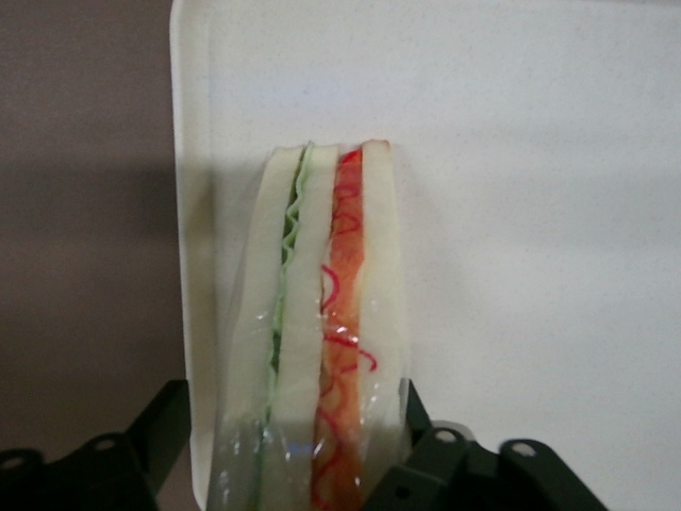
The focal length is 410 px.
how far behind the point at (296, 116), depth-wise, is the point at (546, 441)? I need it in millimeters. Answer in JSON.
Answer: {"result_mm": 44}
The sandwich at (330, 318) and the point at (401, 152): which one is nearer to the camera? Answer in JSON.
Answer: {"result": "sandwich at (330, 318)"}
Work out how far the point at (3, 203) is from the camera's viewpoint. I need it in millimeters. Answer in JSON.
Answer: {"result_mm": 177}
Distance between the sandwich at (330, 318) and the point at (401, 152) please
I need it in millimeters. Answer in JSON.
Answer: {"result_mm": 80}
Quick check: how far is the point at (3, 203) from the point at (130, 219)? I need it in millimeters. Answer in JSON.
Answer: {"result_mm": 54}
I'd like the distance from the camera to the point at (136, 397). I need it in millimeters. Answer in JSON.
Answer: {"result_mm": 204}
